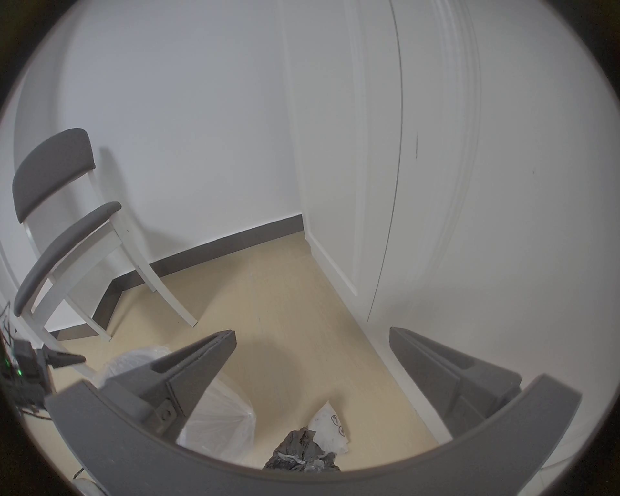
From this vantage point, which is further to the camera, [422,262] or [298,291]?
[298,291]

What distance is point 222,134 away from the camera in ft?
1.651

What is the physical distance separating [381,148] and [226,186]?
633 mm

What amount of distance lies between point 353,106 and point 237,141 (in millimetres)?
542

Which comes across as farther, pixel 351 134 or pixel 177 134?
pixel 177 134

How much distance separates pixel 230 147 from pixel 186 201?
0.931 ft

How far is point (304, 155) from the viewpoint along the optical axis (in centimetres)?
39.5

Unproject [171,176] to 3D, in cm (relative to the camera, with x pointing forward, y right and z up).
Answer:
(50.3, -53.7, 28.2)

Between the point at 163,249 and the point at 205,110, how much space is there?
62.2 cm

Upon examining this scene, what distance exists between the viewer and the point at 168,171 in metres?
0.487

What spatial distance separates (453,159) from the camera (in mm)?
96

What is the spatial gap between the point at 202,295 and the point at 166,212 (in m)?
0.383

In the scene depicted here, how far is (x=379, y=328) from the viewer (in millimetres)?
296

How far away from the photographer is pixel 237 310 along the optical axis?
51.8 cm

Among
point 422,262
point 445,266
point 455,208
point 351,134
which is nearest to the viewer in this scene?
point 455,208

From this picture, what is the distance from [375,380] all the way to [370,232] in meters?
0.348

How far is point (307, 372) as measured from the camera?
352mm

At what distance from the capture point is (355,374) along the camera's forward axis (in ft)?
1.102

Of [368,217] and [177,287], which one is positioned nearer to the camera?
[368,217]

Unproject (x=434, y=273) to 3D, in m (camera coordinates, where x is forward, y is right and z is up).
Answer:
(0.150, 0.131, -0.026)

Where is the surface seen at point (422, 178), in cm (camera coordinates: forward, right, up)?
(13.1, 10.6, 6.6)

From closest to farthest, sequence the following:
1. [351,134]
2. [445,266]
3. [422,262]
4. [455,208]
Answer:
[455,208] → [445,266] → [422,262] → [351,134]

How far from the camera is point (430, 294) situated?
0.161 m
